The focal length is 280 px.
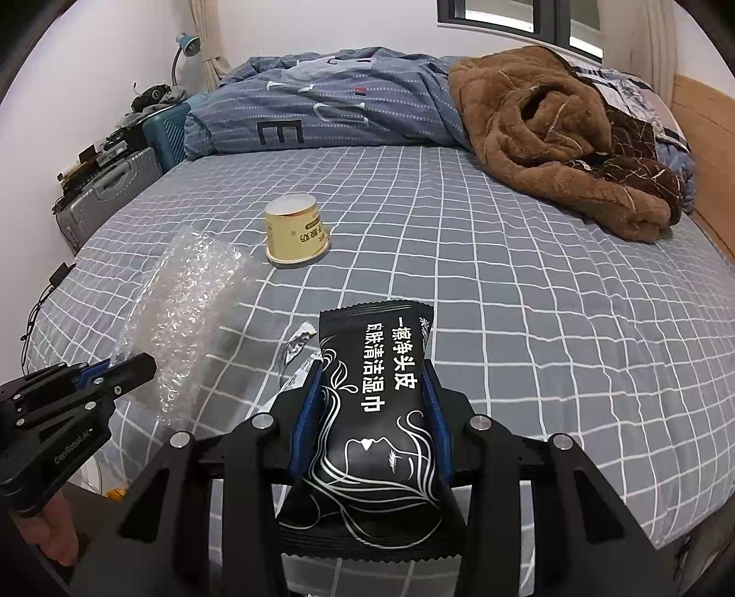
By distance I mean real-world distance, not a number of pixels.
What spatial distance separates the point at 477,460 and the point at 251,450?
0.059 metres

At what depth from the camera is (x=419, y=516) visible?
6.5 cm

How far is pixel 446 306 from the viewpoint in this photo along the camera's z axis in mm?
289

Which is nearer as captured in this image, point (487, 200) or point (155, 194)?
point (487, 200)

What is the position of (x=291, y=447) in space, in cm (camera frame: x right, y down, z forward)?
(-2.3, 4.1, 6.8)

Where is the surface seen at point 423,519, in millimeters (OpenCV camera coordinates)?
(14, 65, 64)

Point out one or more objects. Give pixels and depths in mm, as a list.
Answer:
- small torn wrapper strip [296,345]: 263 mm
- black wet-wipe packet [381,400]: 98 mm

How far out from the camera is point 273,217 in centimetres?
30.6

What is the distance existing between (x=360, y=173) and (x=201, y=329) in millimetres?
522

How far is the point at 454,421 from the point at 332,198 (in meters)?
0.478

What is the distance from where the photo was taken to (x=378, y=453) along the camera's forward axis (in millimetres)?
82

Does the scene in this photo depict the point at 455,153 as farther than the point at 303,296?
Yes

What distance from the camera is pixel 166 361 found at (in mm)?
147

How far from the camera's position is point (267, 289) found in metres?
0.317

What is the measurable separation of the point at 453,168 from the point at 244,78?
0.929 metres

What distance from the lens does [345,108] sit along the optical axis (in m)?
0.648

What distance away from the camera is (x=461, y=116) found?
613mm

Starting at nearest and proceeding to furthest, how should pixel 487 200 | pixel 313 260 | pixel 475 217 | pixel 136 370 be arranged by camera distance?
pixel 136 370
pixel 313 260
pixel 475 217
pixel 487 200
